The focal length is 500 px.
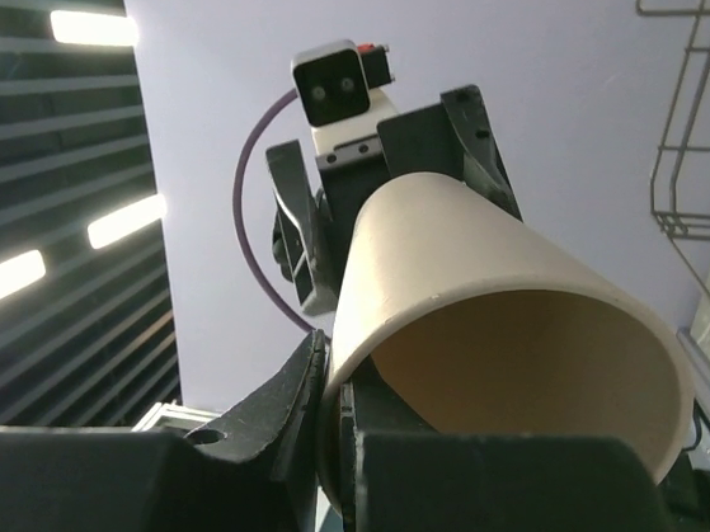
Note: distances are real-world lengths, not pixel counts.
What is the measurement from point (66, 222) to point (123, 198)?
0.434m

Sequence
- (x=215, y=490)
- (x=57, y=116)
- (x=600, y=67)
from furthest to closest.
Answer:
(x=57, y=116) > (x=600, y=67) > (x=215, y=490)

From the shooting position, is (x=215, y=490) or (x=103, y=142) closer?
(x=215, y=490)

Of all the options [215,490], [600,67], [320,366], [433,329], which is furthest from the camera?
[600,67]

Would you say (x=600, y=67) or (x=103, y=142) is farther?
(x=103, y=142)

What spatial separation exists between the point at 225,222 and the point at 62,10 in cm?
216.1

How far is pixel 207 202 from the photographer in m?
0.849

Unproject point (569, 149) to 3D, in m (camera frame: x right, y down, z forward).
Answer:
(0.295, -0.160, 0.687)

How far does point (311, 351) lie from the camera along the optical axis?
12.0cm

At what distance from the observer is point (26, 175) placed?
2.192 m

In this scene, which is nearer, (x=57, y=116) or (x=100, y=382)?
(x=57, y=116)

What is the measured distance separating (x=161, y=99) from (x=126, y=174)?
7.129 ft

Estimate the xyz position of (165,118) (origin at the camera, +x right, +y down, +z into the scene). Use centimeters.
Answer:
(-30.8, -24.0, 81.3)

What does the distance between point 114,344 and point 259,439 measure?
116.55 inches

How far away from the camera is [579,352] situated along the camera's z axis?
0.149 metres

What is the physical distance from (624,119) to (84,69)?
265.6cm

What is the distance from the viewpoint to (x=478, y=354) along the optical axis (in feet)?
0.595

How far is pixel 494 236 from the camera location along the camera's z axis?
122 mm

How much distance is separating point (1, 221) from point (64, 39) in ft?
2.876

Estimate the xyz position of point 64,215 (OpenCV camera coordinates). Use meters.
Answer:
(-1.414, -0.247, 2.405)

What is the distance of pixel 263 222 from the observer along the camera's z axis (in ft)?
2.684

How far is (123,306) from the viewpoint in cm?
275.2

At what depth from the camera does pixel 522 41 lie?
65.4cm
